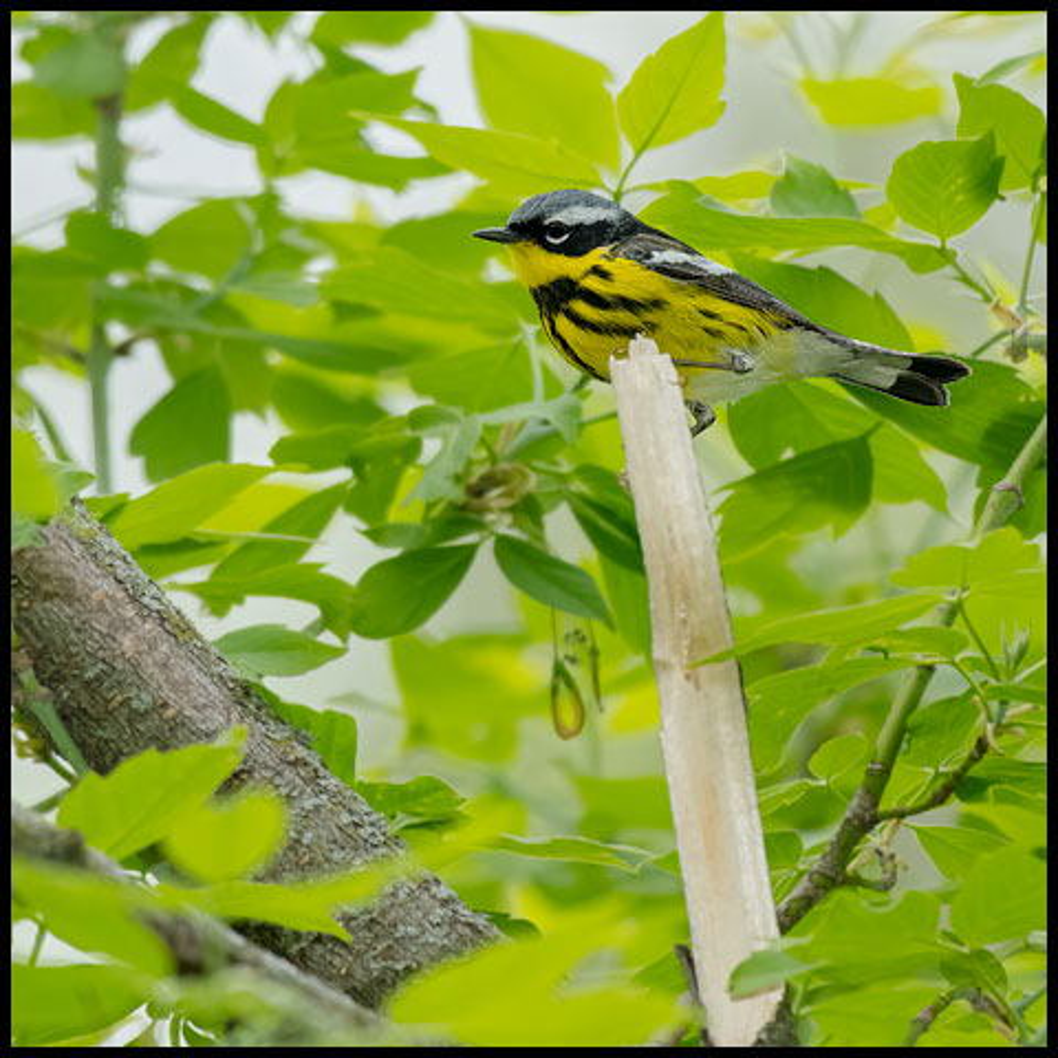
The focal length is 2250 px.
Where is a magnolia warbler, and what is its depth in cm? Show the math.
Position in the image: (686, 311)
Opposite edges: (474, 232), (946, 404)
Size in pixels = √((946 - 474)² + (404 - 232)²) = 502 px
Physical size ≈ 11.9 cm
Distance = focal length · physical size / size in pixels = 2250 · 11.9 / 502 = 53.3 cm
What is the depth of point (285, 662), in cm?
44.4
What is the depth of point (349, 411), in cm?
60.7
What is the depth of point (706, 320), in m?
0.53
